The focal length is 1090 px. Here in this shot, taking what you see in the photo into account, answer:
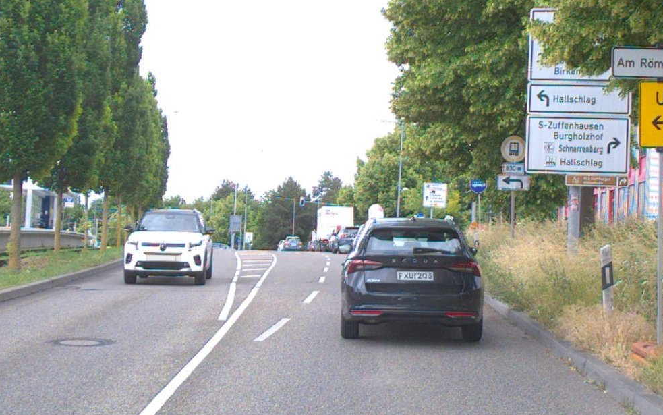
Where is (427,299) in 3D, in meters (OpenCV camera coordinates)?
(1.07, 0.99, 12.17)

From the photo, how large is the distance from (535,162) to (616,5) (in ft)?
34.8

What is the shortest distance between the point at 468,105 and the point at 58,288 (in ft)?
33.2

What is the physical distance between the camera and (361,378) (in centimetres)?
1024

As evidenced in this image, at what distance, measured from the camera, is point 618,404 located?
9.01 metres

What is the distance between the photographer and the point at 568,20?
14060mm

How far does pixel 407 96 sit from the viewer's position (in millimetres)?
24302

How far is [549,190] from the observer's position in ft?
122

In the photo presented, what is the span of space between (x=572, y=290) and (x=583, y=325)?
2.86 metres

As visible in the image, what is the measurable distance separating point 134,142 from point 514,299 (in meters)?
27.5

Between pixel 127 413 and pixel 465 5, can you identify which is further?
pixel 465 5

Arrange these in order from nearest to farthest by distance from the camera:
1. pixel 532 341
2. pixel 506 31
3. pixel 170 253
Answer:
pixel 532 341
pixel 170 253
pixel 506 31

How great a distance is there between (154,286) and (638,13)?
43.7 feet

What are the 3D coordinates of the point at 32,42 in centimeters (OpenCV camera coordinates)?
(-669, -353, 2457)

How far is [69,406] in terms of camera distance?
8.56 m

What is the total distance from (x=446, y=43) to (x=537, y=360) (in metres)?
15.0

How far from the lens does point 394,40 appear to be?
28.0 metres

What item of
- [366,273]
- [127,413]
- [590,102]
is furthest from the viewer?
[590,102]

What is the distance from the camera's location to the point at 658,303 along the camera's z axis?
1252cm

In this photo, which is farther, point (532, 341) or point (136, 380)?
point (532, 341)

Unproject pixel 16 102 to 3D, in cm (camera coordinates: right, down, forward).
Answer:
(-711, -226, 2482)

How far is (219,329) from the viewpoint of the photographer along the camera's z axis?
14.3 metres
